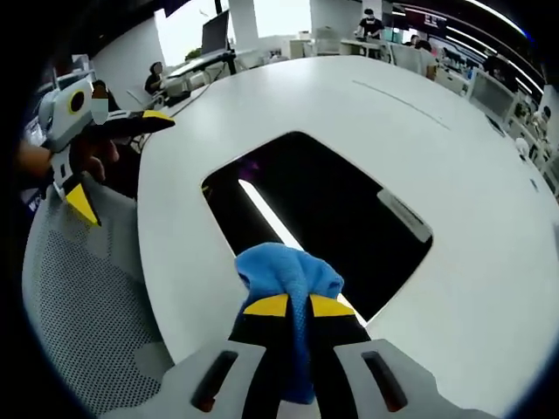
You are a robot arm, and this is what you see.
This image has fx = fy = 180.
Q: Compute the depth of the point at [433, 161] in camera coordinates.
A: 20.5 cm
Q: Depth ordering question: the point at [403, 98] in front of the point at [161, 330] relative to the camera?
A: No
Q: From this vantage point, how far off is the point at [352, 100]?
A: 31.9 cm
Q: distance the point at [155, 319] and the point at [433, 161]
A: 40.1 cm
Q: In this picture, how far from the camera is the point at [155, 319]?
A: 12.6 cm
Q: Of the point at [301, 99] and the point at [359, 312], which one is farther from the camera?
A: The point at [301, 99]
Q: Tell me the distance between the point at [403, 98] and the point at [359, 312].
A: 49.9 cm
